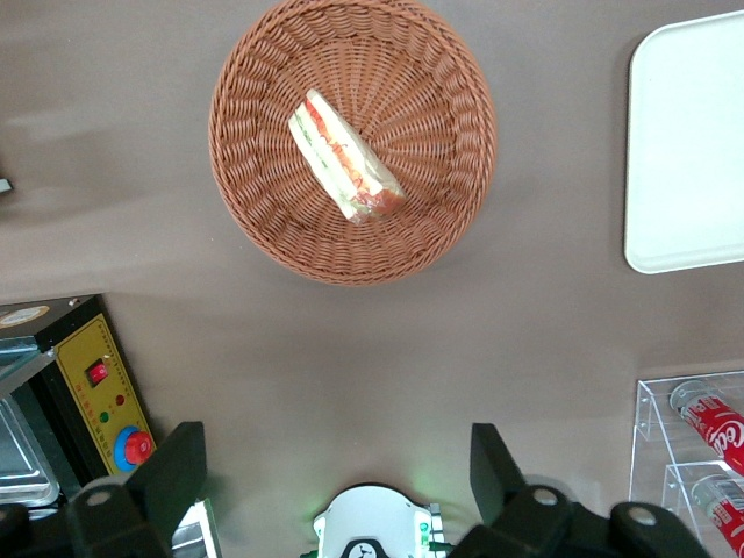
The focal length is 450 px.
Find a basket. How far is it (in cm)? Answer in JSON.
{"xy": [250, 198], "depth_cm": 50.3}
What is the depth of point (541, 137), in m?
0.497
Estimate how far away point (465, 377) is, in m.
0.619
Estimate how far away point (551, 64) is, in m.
0.468
